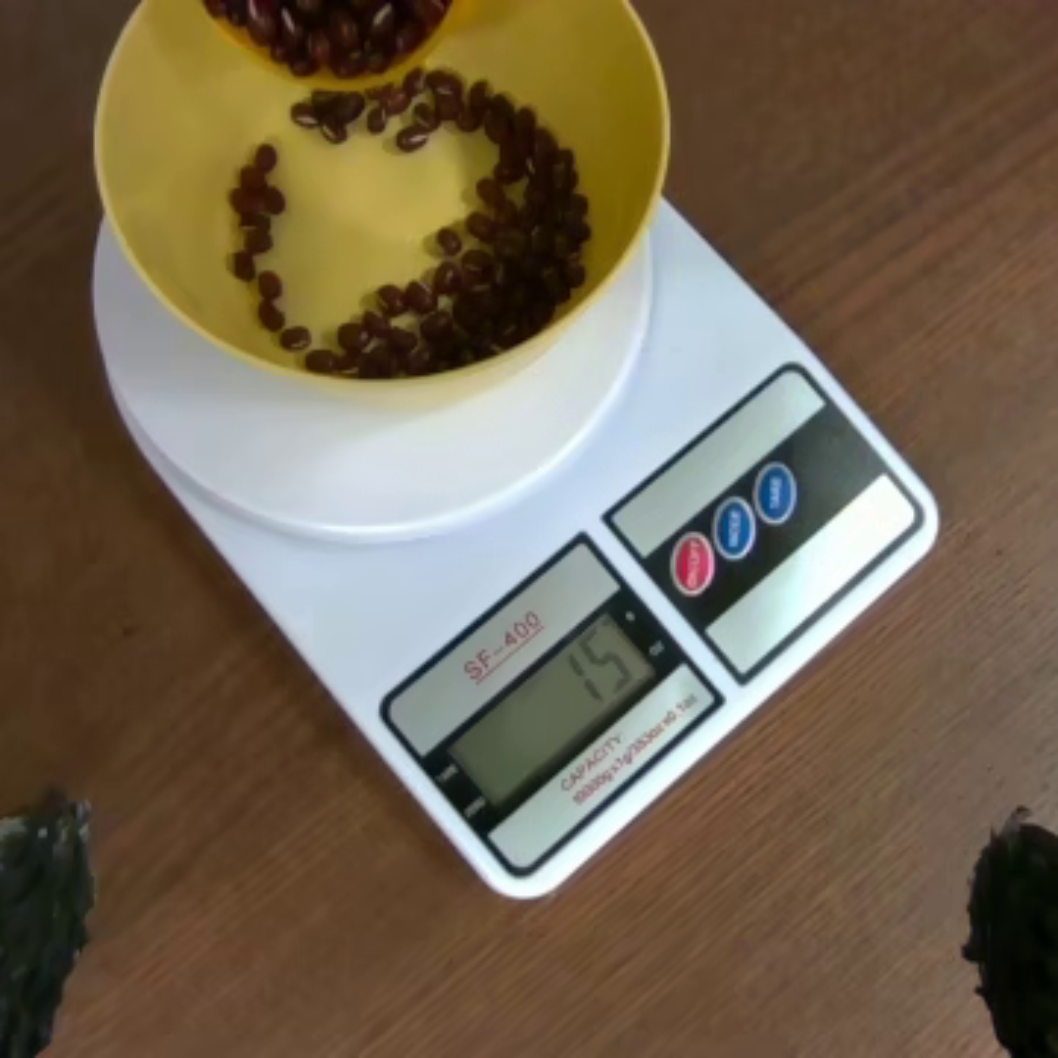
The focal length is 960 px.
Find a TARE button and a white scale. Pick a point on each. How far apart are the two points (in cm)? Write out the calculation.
TARE button: pixel (733, 524), depth ≈ 24.7 cm
White scale: pixel (556, 562), depth ≈ 24.1 cm
Gap across the image ≈ 4.7 cm
Depth gap = 24.7 - 24.1 = 0.6 cm
Straight-line distance = √(gap across the image² + depth gap²) = √(4.7² + 0.6²) = 4.7 cm
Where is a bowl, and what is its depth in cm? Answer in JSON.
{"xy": [189, 107], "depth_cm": 21.9}
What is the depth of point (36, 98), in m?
0.295
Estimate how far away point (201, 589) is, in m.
0.261
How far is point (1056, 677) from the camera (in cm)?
25.9
